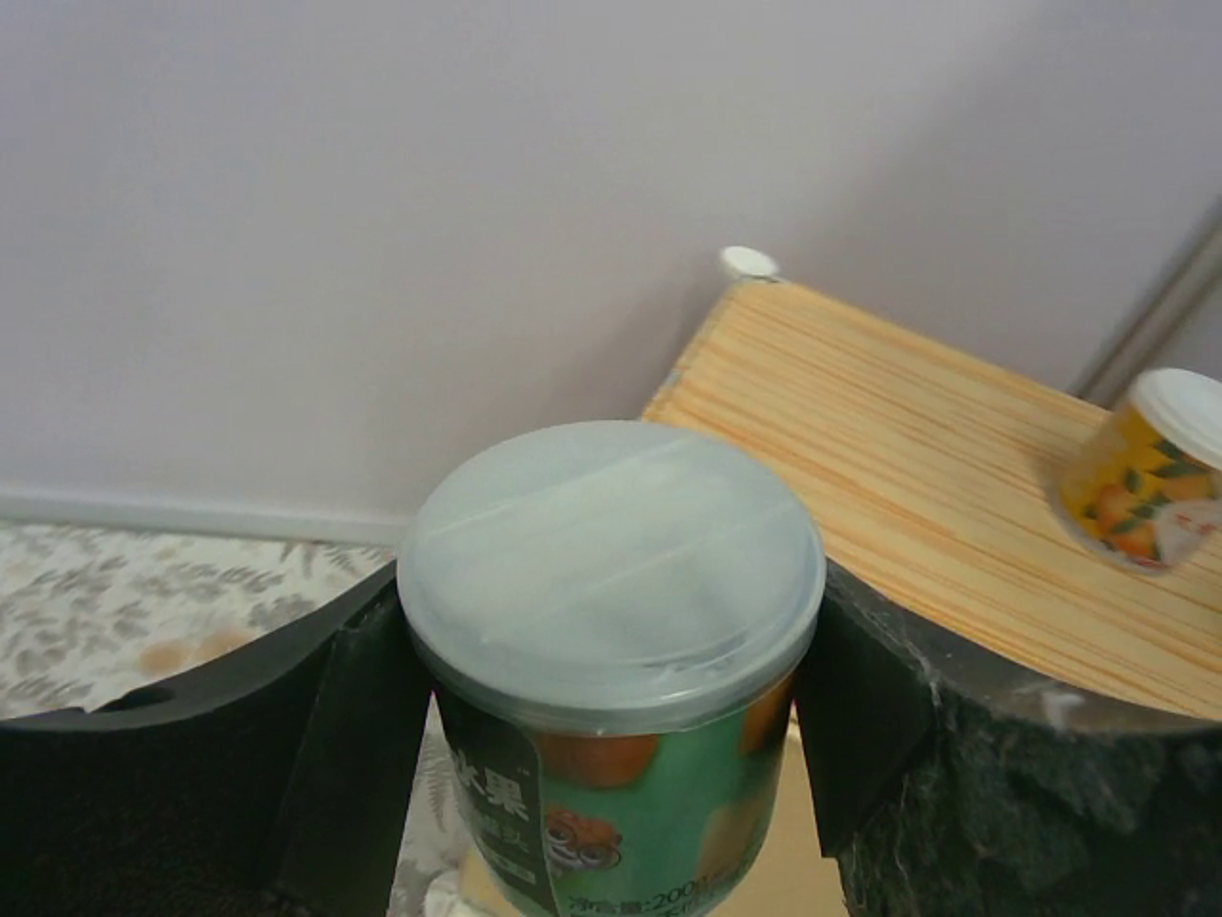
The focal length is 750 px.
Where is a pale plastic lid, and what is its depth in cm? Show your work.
Location: (613, 577)
Edge pixels: (398, 578), (823, 578)
Span in the image = 823 − 398 = 425 px
Actual span ≈ 6.2 cm
Depth = focal length × actual span / span in the image = 750 × 6.2 / 425 = 10.9 cm
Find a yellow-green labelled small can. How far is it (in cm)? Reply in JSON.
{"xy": [1138, 495], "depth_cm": 32.6}
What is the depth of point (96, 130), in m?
0.420
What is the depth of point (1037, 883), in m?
0.062
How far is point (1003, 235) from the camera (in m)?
0.523
